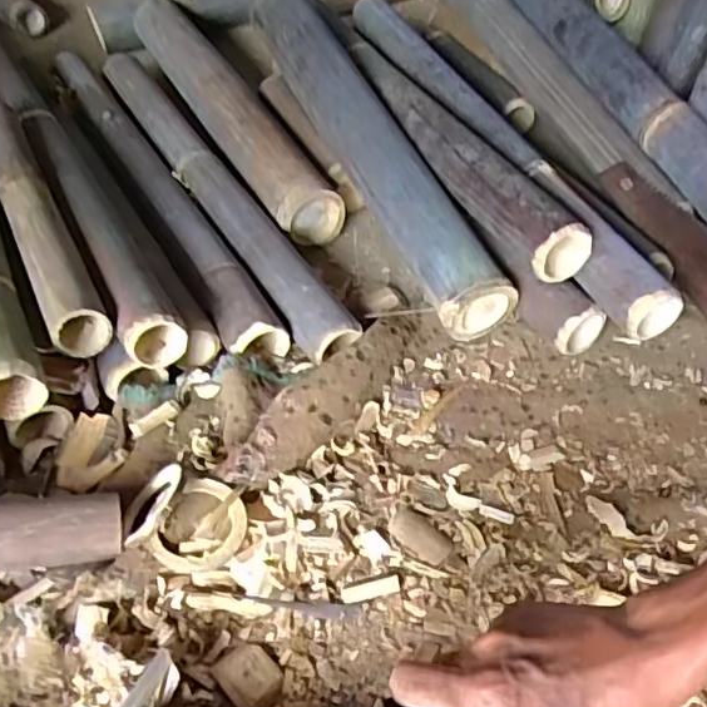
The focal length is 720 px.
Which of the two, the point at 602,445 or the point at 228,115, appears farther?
the point at 228,115

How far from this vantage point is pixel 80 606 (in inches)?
21.07

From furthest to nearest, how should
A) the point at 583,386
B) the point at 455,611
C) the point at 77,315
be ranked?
1. the point at 583,386
2. the point at 77,315
3. the point at 455,611

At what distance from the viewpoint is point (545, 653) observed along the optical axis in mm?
367

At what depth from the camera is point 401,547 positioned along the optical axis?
0.57 m

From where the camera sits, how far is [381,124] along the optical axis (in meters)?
0.81

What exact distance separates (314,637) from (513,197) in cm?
43.4

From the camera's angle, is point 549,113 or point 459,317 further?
point 549,113

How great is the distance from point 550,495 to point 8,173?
1.957 feet

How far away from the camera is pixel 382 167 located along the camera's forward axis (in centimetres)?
76.4

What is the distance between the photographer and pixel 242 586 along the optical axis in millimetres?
553

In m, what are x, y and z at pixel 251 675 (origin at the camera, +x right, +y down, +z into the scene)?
(-0.073, 0.230, 0.507)

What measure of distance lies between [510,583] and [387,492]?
12.5 cm

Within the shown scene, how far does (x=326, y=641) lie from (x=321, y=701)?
43 mm

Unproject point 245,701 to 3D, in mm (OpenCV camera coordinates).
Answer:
(-76, 244, 497)

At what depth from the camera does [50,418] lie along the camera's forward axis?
66.3 cm

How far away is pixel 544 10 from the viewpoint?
0.92 meters

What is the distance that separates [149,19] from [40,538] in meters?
0.85

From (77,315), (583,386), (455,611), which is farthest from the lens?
(583,386)

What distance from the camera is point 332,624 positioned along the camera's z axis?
532 millimetres

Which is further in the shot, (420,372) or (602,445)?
(420,372)

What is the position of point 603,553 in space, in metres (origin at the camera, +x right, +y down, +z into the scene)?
(0.200, 0.160, 0.562)

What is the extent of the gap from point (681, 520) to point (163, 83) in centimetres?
90.5
